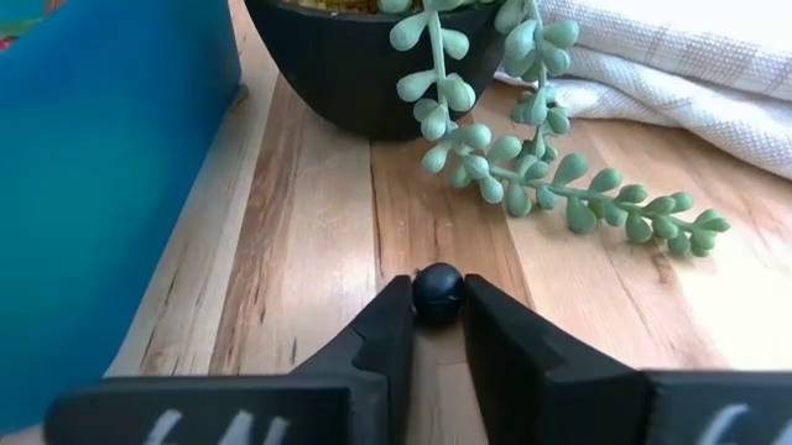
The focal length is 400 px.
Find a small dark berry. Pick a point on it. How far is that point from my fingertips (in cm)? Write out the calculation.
Where the fingertips would meet: at (443, 291), depth ≈ 10.9 cm
Small dark berry: at (436, 283), depth ≈ 10.3 cm
Forward = object depth − fingertip depth = 10.3 − 10.9 = -0.6 cm
Right of the fingertips ≈ -0.2 cm
Down from the fingertips ≈ -0.3 cm
Distance = √(forward² + right² + down²) = √((-0.6)² + (-0.2)² + (-0.3)²) = 0.7 cm
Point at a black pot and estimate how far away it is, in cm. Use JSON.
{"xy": [348, 74], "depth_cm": 12.7}
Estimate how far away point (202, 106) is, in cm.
14.8
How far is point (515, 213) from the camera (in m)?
0.131
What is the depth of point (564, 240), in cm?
12.7
